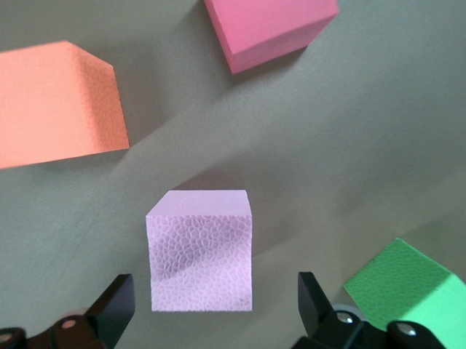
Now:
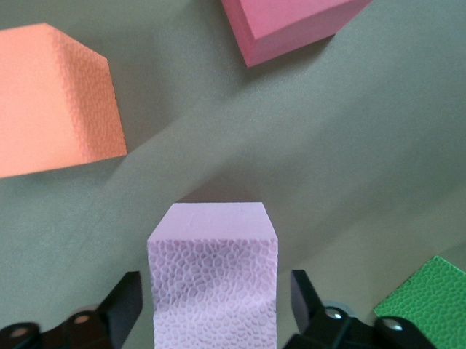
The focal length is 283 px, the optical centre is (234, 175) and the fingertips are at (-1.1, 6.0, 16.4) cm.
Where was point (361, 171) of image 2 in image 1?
[331, 164]
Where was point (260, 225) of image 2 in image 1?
[239, 206]
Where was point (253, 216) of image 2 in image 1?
[235, 199]
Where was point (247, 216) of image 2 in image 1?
[230, 199]
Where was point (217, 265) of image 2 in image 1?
[203, 236]
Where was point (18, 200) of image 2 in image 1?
[35, 187]
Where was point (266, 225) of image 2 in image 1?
[245, 206]
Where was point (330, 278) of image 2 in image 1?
[305, 257]
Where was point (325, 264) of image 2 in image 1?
[301, 244]
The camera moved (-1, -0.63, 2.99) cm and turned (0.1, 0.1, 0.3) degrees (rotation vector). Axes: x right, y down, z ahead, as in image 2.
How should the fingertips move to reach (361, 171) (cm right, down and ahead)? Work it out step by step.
Match in image 1: (331, 164)
Lens distortion: small
With the camera's turn undone = (331, 164) rotated by (-0.1, -0.1, -0.3) degrees = (330, 164)
Disparity in x = 330 - 361 = -31 px
Pixels from centre = 330 - 234 = 96 px
Depth = (focal length * move right - pixels from centre * move ahead) / disparity = (283 * (-1) - 96 * 2.99) / (-31) = (-283 - 287.04) / (-31) = -570.04 / (-31) = 18.4 cm
Right of the camera = (x - centre x) * depth / focal length = (361 - 234) * 18.4 / 283 = 8.3 cm
Down from the camera = (y - centre y) * depth / focal length = (171 - 175) * 18.4 / 283 = -0.3 cm
From the fingertips = (right, down, depth) - fingertips = (8.3, -0.3, 18.4) - (-1.1, 6.0, 16.4) = (9.4, -6.3, 2.0) cm
Between the fingers? no
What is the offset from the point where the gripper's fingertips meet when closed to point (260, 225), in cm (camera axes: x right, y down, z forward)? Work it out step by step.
Match in image 1: (239, 206)
Lens distortion: small
With the camera's turn undone = (239, 206) rotated by (-0.1, -0.1, -0.3) degrees = (239, 206)
Disparity in x = 239 - 260 = -21 px
Pixels from centre = 239 - 234 = 5 px
Depth = (focal length * move right - pixels from centre * move ahead) / disparity = (283 * (-1) - 5 * 2.99) / (-21) = (-283 - 14.95) / (-21) = -297.95 / (-21) = 14.2 cm
Right of the camera = (x - centre x) * depth / focal length = (260 - 234) * 14.2 / 283 = 1.3 cm
Down from the camera = (y - centre y) * depth / focal length = (225 - 175) * 14.2 / 283 = 2.5 cm
From the fingertips = (right, down, depth) - fingertips = (1.3, 2.5, 14.2) - (-1.1, 6.0, 16.4) = (2.4, -3.5, -2.2) cm
Between the fingers? no
